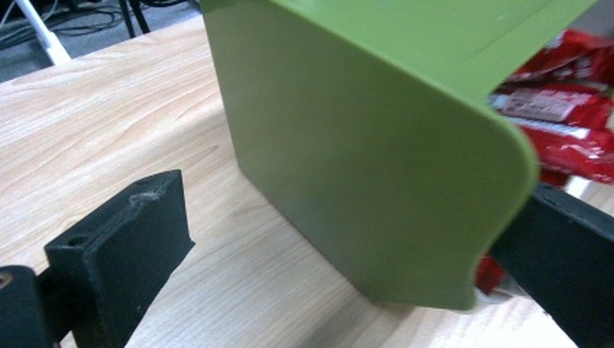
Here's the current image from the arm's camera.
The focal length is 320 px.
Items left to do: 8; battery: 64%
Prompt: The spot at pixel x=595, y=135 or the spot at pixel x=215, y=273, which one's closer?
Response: The spot at pixel x=595, y=135 is closest.

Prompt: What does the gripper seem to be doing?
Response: Reaching around a green container

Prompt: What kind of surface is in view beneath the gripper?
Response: A light wood-grain tabletop

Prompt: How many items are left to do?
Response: There are 8 items left to do.

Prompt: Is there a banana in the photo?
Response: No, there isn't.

